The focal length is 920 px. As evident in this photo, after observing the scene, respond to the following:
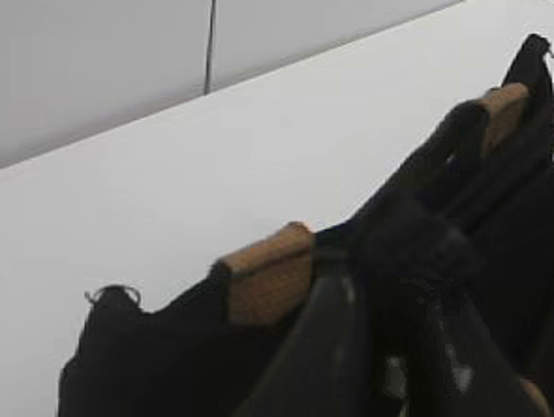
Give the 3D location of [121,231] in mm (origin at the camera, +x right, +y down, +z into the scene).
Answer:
(-87, 12, 540)

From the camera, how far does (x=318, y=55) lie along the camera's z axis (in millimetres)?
719

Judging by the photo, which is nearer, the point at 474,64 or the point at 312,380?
the point at 312,380

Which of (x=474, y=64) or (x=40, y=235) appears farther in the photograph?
(x=474, y=64)

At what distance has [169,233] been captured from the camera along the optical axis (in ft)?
1.77

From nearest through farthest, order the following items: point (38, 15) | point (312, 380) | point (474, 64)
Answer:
point (312, 380) < point (38, 15) < point (474, 64)

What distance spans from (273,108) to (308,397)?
1.874 feet

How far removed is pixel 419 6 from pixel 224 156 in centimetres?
27.0

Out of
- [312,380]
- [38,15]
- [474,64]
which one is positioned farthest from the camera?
[474,64]

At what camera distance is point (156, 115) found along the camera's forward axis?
63.8 cm

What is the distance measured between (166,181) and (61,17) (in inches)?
4.56

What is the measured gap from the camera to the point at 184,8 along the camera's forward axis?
1.968 ft

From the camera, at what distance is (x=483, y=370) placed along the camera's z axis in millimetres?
93

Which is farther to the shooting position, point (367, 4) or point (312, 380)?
point (367, 4)

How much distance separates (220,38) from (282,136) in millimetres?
82

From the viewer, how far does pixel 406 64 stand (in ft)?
2.35

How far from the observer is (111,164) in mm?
592

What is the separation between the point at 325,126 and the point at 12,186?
20.5cm

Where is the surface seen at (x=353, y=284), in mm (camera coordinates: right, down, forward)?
(9, 9, 115)

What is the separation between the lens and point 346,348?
0.10 metres

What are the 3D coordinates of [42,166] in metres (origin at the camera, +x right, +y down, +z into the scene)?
(-0.143, -0.027, 0.586)

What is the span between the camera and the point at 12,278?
506 millimetres

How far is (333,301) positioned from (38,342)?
0.39 metres
